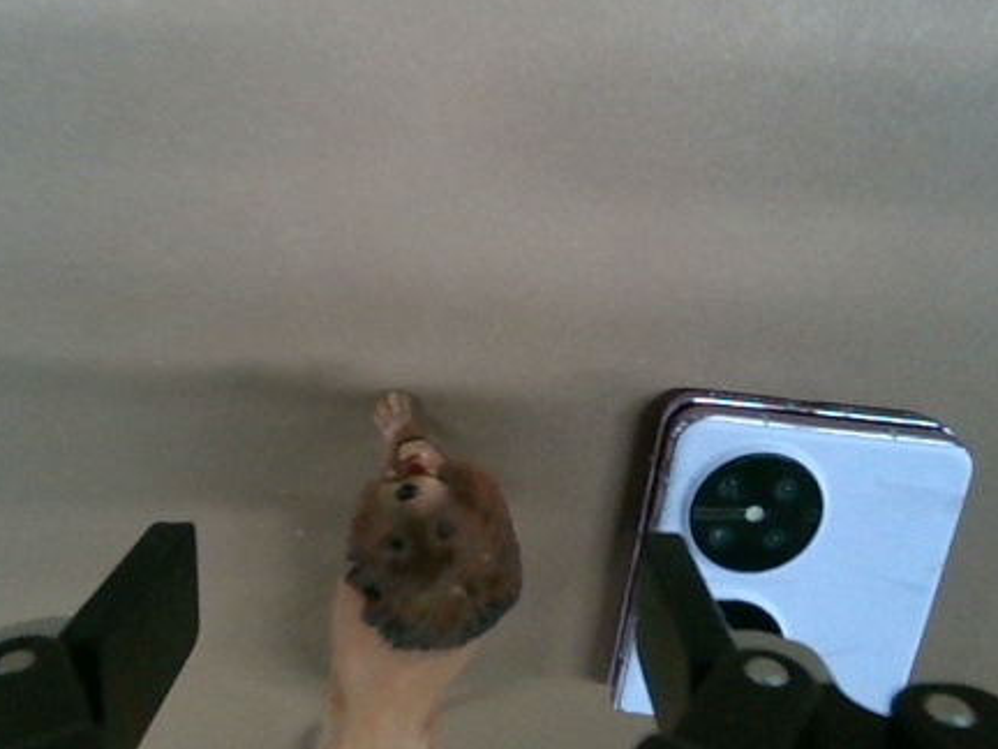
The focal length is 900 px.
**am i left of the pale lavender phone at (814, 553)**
Yes.

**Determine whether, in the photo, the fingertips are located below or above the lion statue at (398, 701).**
Above.

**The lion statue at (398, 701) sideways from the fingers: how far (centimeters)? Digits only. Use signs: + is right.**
-0.5

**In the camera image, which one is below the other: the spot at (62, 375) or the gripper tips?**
The gripper tips.

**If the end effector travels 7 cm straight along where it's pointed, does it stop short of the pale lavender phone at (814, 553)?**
No.

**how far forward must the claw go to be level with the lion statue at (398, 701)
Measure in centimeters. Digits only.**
1.1

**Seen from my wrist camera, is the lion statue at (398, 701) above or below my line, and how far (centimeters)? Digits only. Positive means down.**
+2.7

